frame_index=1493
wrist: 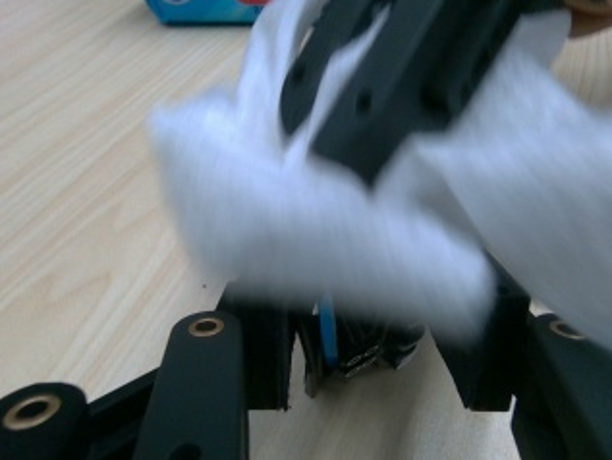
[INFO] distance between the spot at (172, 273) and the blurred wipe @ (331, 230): 11.3 cm
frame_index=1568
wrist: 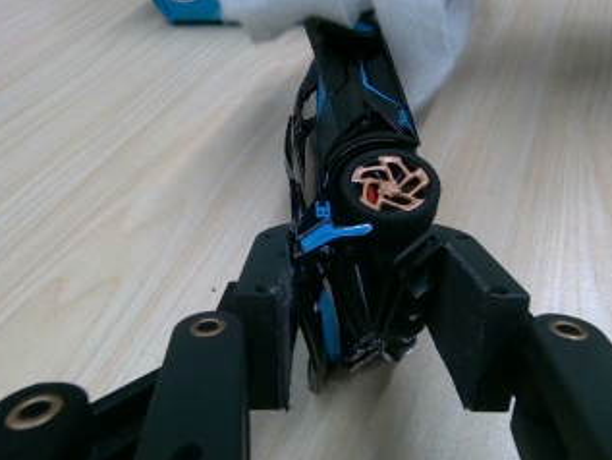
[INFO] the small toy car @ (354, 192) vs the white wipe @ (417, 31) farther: The white wipe
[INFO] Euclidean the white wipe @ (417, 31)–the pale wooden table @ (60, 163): 18.0 cm
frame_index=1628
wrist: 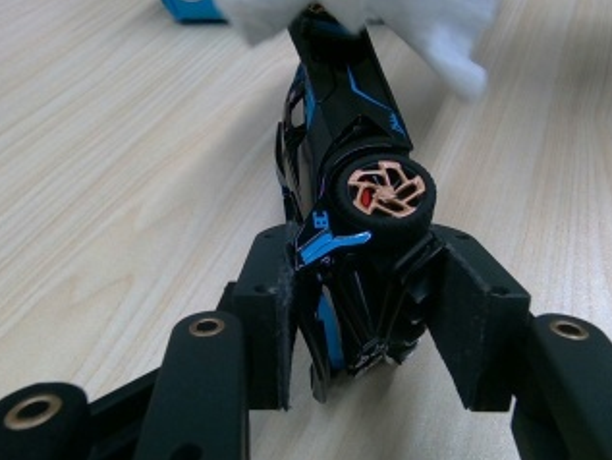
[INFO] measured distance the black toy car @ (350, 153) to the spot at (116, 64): 23.9 cm
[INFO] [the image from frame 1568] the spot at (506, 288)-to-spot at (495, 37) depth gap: 17.2 cm
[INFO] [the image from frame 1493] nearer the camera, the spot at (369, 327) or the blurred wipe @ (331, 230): The blurred wipe @ (331, 230)
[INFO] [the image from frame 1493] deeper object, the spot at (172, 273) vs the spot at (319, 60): The spot at (172, 273)
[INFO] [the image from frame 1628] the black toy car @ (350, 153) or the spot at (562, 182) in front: The black toy car @ (350, 153)
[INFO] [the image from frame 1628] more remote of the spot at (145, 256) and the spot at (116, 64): The spot at (116, 64)
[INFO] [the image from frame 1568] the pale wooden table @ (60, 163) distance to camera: 21.1 cm
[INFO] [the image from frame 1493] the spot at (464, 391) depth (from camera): 7.7 cm
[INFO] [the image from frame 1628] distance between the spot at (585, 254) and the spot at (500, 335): 10.4 cm
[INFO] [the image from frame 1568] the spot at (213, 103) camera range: 22.9 cm
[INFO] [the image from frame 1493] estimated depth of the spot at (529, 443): 6.6 cm
